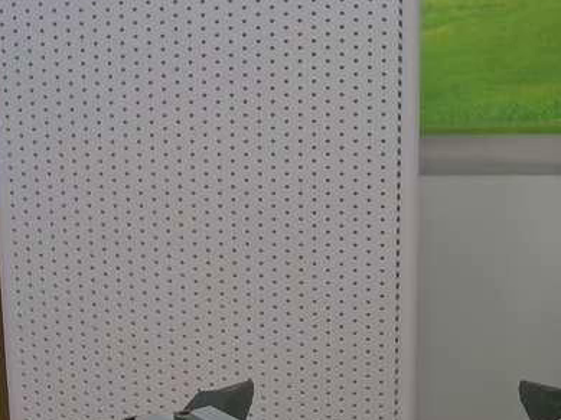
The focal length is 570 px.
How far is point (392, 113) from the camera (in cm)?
69.6
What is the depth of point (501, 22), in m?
1.17
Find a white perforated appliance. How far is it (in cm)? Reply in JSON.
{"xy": [204, 67], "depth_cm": 70.2}
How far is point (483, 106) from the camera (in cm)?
119.6
